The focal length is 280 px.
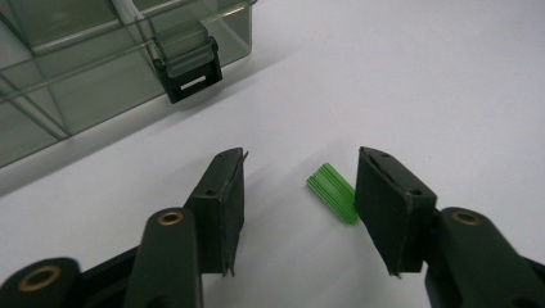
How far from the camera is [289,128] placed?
0.428 ft

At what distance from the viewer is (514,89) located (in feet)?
0.49

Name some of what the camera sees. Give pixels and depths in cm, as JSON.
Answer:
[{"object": "small green ribbed plug", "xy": [332, 193], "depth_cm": 11.3}]

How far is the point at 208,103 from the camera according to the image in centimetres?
13.4

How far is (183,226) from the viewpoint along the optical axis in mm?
62

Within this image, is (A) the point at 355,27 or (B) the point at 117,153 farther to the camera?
(A) the point at 355,27

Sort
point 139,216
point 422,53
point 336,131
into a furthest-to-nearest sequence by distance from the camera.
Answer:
point 422,53 → point 336,131 → point 139,216

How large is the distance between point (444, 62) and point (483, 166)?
6.5cm

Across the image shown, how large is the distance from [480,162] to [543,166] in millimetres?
30

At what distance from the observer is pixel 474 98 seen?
5.73 inches

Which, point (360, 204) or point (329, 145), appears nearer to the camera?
point (360, 204)

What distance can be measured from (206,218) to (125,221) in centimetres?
5.7

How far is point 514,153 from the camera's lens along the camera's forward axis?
13.1cm

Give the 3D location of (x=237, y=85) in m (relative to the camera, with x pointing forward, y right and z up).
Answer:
(0.141, -0.018, 0.035)

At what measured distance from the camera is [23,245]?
0.10 m

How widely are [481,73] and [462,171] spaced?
68 mm

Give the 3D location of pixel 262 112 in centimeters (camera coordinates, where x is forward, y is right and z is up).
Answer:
(13.4, -0.5, 2.0)

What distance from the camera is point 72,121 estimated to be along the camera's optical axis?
113 millimetres
